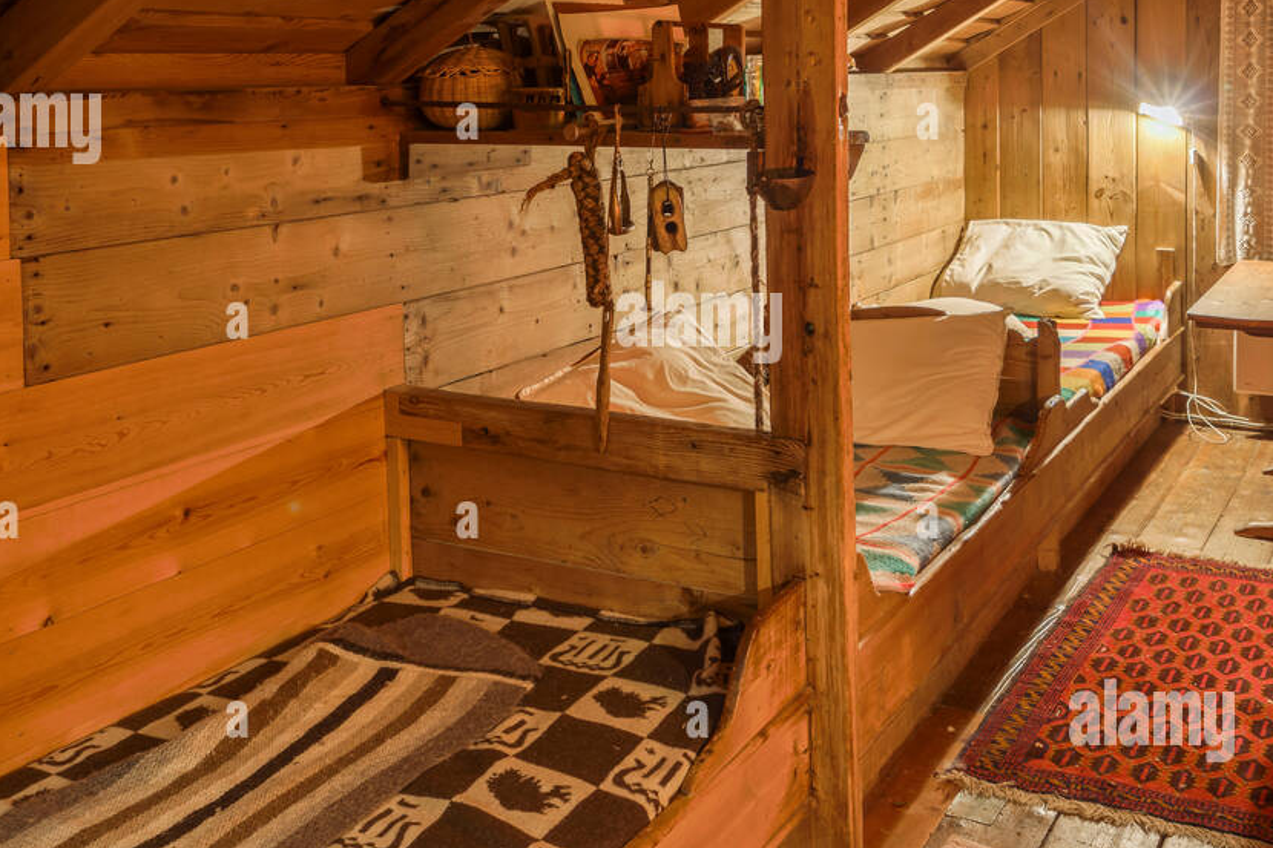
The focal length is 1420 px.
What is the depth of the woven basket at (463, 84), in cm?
299.0
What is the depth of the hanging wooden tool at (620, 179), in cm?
275.8
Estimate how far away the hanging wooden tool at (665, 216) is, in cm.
271.5
